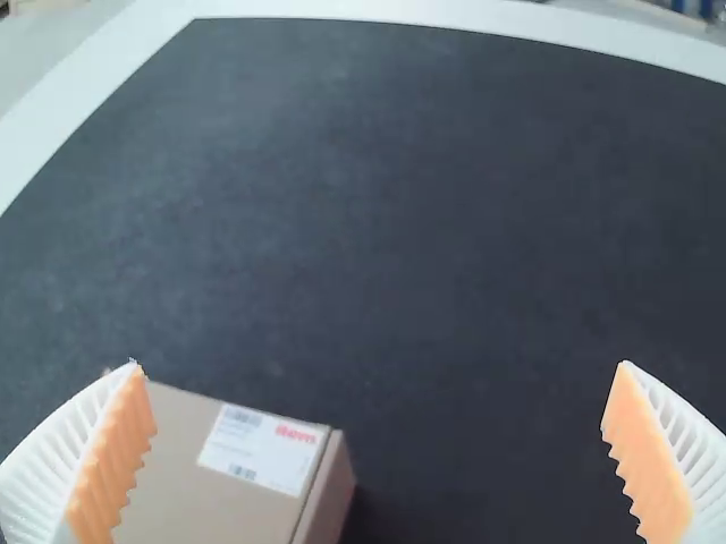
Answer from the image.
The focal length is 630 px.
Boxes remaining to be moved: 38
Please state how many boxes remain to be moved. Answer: 38 boxes
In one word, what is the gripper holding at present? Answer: Nothing
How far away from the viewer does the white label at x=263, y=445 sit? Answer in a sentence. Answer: The camera is separated from the white label at x=263, y=445 by 357 mm.
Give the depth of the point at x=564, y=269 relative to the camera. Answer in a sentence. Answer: The point at x=564, y=269 is at a depth of 543 mm.
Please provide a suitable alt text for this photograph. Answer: A cardboard box with a white label lies on a dark surface near two ribbed gripper fingers.
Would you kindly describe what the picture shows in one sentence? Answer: The picture shows a dark surface with a pale border, a brown cardboard box bearing a printed label at the lower left, and a white and orange ribbed gripper finger at each side.
